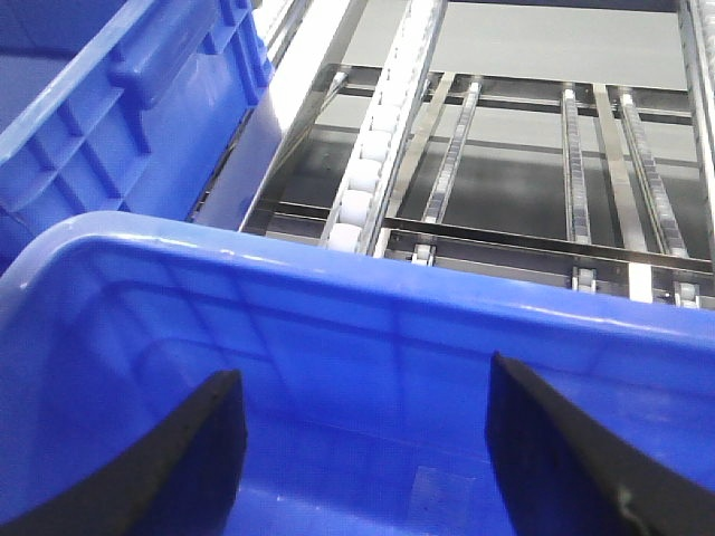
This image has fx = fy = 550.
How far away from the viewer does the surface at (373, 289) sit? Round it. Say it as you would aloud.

Nineteen centimetres

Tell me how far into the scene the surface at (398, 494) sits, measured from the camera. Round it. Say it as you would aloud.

Thirty centimetres

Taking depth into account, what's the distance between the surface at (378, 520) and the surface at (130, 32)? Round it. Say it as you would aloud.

Thirty-one centimetres

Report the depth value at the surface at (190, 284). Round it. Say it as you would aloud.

Twenty-three centimetres

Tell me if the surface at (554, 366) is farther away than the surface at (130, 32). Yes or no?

No

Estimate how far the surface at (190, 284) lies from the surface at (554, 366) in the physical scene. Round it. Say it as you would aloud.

Fifteen centimetres

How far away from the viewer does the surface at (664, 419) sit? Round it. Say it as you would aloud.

Twenty-one centimetres

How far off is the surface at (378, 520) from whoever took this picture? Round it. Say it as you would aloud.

Twenty-nine centimetres

